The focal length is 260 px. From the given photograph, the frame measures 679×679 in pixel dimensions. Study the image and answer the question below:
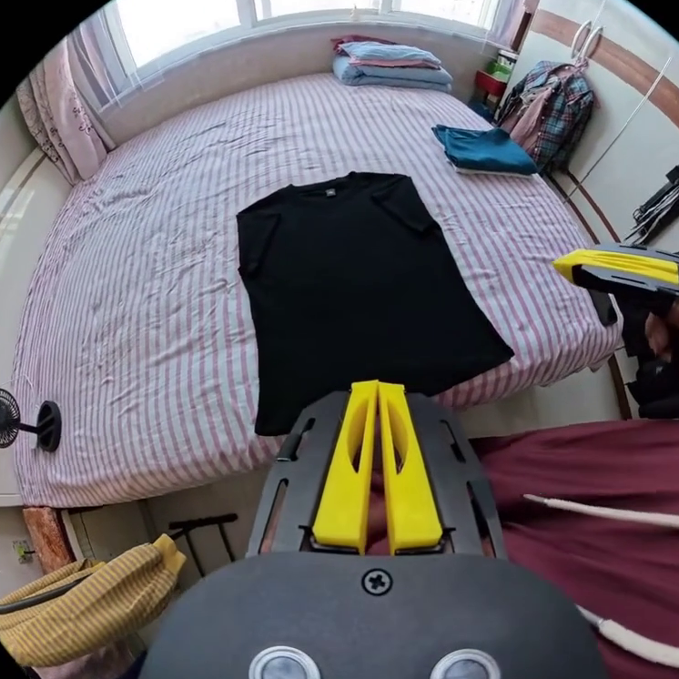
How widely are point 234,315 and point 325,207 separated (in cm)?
43.1

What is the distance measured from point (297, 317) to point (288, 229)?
297mm

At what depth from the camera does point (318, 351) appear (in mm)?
604

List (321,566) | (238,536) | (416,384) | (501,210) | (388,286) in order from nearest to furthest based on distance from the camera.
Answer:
(321,566) → (416,384) → (388,286) → (501,210) → (238,536)

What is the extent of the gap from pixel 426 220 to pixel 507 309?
0.348 metres

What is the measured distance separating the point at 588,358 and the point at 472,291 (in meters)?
0.497

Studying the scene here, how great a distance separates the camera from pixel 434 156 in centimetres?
86.3

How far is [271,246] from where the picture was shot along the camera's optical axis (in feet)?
2.384

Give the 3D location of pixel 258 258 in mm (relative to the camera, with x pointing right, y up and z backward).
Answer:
(-233, 236, -709)

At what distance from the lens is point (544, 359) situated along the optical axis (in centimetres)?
56.5

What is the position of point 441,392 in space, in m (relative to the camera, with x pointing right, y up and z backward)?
(0.238, -0.119, -0.555)

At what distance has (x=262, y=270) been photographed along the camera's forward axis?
699 mm

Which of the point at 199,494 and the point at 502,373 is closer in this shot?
the point at 502,373

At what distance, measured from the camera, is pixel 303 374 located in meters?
0.587

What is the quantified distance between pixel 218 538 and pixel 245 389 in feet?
3.498

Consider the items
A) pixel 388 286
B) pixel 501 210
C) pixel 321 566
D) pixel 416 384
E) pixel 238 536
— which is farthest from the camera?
pixel 238 536

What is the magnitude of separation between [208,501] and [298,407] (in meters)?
1.047

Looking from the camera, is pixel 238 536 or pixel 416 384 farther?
pixel 238 536

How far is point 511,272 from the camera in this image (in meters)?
0.648

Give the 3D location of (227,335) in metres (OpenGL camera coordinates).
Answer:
(-0.299, 0.018, -0.655)

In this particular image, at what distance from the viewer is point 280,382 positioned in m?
0.586

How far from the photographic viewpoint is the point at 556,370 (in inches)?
23.56

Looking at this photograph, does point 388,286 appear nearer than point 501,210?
Yes
